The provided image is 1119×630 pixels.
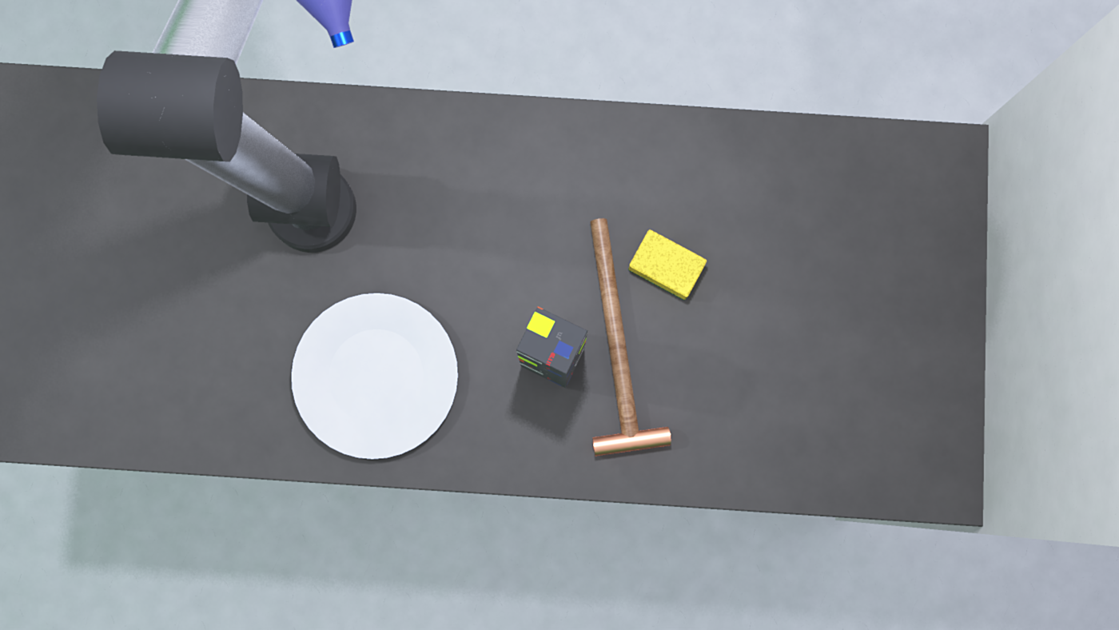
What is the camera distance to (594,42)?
284.3cm

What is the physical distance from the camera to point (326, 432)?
1755 millimetres

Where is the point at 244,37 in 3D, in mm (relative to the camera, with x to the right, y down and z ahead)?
(-322, -284, 1249)

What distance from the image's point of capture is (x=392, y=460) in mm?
1765

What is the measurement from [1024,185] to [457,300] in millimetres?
813

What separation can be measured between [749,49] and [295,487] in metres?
1.436

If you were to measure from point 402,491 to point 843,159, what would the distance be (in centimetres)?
131.4

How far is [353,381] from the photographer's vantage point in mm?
1777

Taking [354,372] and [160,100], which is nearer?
[160,100]

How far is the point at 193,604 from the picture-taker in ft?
8.715

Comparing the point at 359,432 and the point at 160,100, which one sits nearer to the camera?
the point at 160,100

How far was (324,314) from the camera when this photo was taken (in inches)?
69.99

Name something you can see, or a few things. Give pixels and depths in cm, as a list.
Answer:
- plate (374, 376): 177.8 cm
- sponge (667, 265): 177.0 cm

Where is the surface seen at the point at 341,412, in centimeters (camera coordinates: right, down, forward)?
(-31.6, 14.2, 177.0)

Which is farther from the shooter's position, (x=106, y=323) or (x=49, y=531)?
(x=49, y=531)

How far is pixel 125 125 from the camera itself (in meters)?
1.125

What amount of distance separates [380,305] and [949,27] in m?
1.714

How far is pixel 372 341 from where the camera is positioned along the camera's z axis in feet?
5.859
